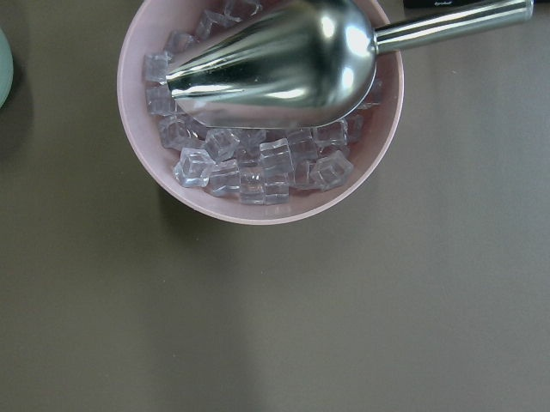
### Tell me the distance between the camera and pixel (222, 124). Give it in millimetres. Roughly is fine.
300 millimetres

### How far off is pixel (296, 202) from whoever took this picture (millimetres)? Roughly is fine.
317 millimetres

### how far apart pixel (47, 247) and pixel (398, 15)
Give it in millimetres. Roughly is fine.
392 millimetres

### distance pixel (154, 373) and pixel (441, 296)
Give it in millimetres. Roughly is fine.
272 millimetres

### Please determine how far apart pixel (522, 219) and pixel (296, 202) are. Give it in millimetres. Roughly is fine.
218 millimetres

### Give me the range from the camera to pixel (398, 15). Give it in millimetres. Roughly is fine.
374 millimetres

### Please report the distance between the lens and pixel (47, 247). Give it in millimetres. Roughly is fine.
366 millimetres

